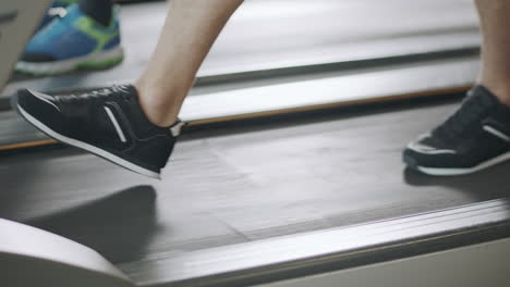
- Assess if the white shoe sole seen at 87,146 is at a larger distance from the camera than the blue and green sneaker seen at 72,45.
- No
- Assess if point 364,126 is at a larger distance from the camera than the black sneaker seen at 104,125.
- Yes
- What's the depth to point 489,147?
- 6.7 ft
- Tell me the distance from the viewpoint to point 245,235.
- 5.9 ft
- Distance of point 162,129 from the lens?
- 6.3 ft
